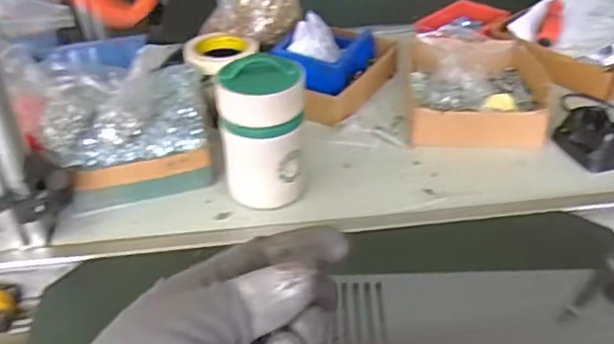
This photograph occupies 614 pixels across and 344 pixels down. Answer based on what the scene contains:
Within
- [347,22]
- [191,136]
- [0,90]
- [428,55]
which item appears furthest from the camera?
[347,22]

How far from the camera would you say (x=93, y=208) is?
0.70 m

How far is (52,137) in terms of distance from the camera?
0.69m

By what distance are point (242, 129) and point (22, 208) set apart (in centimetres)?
24.3

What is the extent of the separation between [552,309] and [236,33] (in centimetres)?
70.6

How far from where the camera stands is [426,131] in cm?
79.2

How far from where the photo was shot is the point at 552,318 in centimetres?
34.8

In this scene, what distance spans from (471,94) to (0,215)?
2.000 ft

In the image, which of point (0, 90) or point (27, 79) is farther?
point (27, 79)

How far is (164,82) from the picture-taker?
81.9 centimetres

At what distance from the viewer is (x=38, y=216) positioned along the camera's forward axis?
0.64m

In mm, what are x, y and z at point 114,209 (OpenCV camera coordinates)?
(-227, 43, 710)

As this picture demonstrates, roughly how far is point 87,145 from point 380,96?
437mm

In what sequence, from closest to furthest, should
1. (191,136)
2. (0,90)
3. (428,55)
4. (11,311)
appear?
(0,90) < (11,311) < (191,136) < (428,55)

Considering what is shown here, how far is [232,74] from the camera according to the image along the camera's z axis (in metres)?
0.64

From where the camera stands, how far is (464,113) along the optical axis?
2.573 ft

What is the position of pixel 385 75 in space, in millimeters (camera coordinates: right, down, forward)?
(124, -153, 950)

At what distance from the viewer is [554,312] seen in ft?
1.14

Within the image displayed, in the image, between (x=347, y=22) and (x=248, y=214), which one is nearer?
(x=248, y=214)

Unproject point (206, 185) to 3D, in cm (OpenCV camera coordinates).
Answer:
(-12.3, 1.6, 73.8)

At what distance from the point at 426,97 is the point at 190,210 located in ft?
1.23

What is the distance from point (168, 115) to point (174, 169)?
0.07 m

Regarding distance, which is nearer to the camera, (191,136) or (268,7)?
(191,136)
